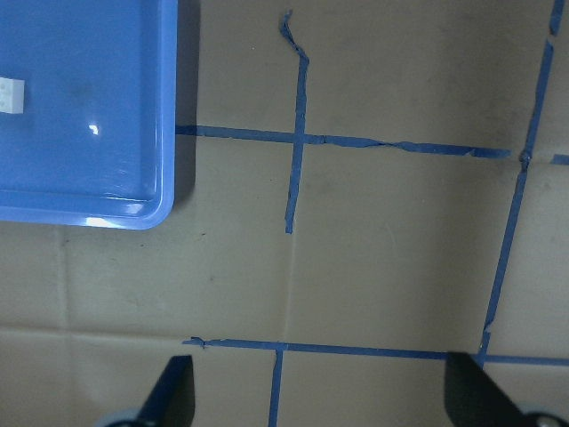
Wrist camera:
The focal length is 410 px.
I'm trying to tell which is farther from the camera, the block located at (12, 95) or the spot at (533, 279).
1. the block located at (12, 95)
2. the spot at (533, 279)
2
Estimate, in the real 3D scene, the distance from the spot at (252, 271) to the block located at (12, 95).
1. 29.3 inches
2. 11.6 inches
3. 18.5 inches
2
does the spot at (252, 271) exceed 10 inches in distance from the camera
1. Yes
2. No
1
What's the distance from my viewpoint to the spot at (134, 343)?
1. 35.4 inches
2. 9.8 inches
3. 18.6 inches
3
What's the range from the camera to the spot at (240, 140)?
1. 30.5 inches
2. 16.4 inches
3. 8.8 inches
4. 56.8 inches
2
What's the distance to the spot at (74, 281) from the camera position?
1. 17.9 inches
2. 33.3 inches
1
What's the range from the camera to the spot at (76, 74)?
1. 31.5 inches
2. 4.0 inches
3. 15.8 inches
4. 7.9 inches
3
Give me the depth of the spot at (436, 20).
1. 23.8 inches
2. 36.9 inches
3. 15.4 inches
3
